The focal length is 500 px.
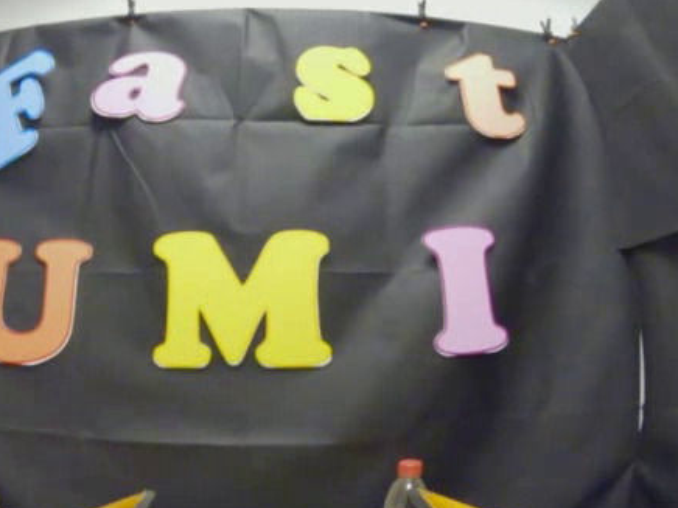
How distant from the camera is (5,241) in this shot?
3.046 feet

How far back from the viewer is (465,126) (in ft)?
3.85

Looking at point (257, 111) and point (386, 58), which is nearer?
point (257, 111)

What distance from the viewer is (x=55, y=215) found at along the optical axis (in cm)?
97.4

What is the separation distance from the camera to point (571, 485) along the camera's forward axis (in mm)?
919

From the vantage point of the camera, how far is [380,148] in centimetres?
113.7

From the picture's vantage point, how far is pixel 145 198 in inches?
39.81

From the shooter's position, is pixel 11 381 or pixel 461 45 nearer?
pixel 11 381

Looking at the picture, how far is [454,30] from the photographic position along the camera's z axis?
128.2 cm

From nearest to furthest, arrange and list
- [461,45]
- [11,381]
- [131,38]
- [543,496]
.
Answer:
[11,381]
[543,496]
[131,38]
[461,45]

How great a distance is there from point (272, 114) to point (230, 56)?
0.22m

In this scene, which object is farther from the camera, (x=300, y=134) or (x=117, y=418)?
(x=300, y=134)

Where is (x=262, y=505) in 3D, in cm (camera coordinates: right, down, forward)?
(-14.2, 56.5, 85.7)

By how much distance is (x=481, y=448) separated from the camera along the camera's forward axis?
975 mm

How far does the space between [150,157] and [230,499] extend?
0.85 meters

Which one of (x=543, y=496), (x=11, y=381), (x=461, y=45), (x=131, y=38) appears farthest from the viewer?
(x=461, y=45)

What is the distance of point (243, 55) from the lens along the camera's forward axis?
1143 millimetres

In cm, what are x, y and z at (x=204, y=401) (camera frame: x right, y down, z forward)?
(-25.8, 32.9, 91.1)

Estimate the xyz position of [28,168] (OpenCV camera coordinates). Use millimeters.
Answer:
(-713, -238, 988)

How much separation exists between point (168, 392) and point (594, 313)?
3.077ft

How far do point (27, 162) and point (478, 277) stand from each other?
107.2 cm

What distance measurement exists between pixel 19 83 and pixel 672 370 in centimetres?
175.5

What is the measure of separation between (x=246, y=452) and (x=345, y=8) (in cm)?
131.7
